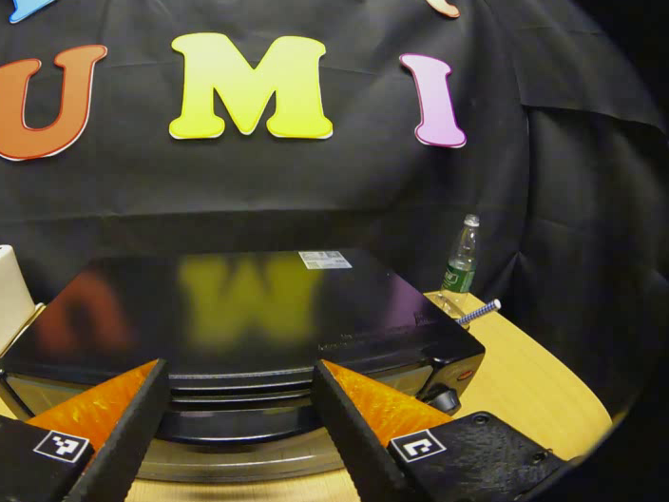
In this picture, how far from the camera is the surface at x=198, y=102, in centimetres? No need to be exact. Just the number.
48
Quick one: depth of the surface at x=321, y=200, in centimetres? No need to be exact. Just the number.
61
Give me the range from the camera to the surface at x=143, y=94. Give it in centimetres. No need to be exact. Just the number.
42
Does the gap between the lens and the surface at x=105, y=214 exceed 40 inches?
no
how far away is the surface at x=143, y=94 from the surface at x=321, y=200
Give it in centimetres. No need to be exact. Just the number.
43
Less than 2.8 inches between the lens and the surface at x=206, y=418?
no
